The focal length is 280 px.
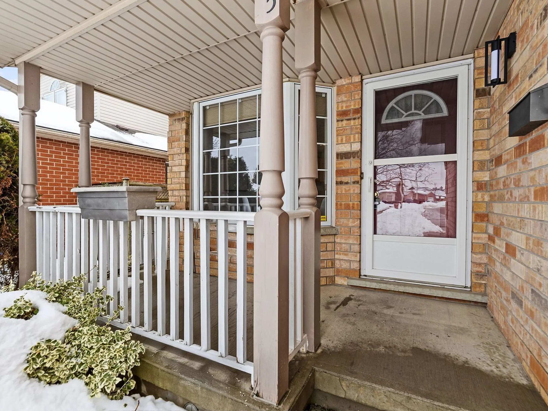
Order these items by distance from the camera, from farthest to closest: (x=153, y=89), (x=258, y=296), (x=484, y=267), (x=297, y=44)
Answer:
(x=153, y=89), (x=484, y=267), (x=297, y=44), (x=258, y=296)

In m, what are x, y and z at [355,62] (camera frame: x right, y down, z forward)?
(0.80, -1.45, 2.90)

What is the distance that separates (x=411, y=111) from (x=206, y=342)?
9.65ft

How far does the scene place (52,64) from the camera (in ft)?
9.12

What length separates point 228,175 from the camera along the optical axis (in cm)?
381

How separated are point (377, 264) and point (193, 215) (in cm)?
227

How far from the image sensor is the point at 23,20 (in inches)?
84.4

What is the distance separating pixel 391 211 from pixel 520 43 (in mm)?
1706

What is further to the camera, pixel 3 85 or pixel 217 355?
pixel 3 85

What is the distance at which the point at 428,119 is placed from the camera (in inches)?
119

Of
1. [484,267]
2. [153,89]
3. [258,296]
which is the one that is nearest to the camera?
[258,296]

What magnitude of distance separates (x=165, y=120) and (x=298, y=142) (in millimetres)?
7876

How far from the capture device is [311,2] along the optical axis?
187 centimetres

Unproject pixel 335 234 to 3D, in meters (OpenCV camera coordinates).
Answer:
(0.69, 0.33, 3.30)

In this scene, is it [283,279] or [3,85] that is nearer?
[283,279]

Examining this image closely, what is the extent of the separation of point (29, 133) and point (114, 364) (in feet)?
8.31

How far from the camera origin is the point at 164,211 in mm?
1929

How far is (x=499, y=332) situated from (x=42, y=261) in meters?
3.97

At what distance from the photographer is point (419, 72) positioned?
3.01 m

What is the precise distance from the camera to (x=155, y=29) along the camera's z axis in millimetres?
2299

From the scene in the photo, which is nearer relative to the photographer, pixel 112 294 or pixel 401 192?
pixel 112 294

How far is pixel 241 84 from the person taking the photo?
3.46 metres

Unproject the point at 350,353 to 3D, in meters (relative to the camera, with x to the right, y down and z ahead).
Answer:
(0.48, 0.95, 1.88)
